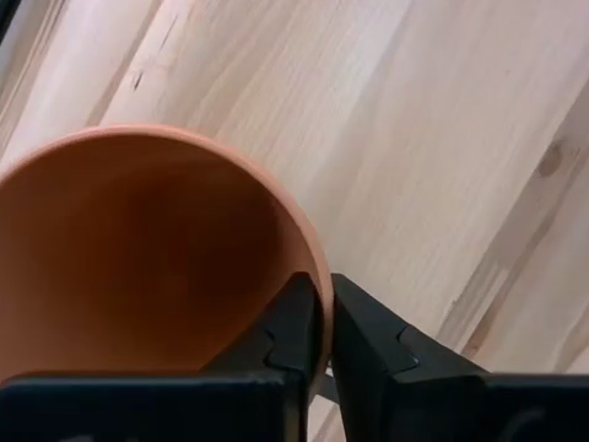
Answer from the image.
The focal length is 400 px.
Judging by depth only, is the spot at (530, 274) nearer to the viewer than the spot at (347, 286)? Format: JSON
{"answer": false}
How far is the spot at (247, 379) from me, looking through this camera, in mm? No need to be exact. Format: JSON
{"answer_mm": 35}
Let me know the depth of the spot at (466, 230). I need it in mm. No need to be exact. Format: JSON
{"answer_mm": 371}
Roughly how far is the spot at (296, 23) from the spot at (336, 339) in the actual scene, in mm? No need to be exact. Format: JSON
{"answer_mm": 305}
Please determine how far apart the spot at (247, 379) and the spot at (530, 274) are. I need it in mm. No need to be exact. Format: JSON
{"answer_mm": 423}
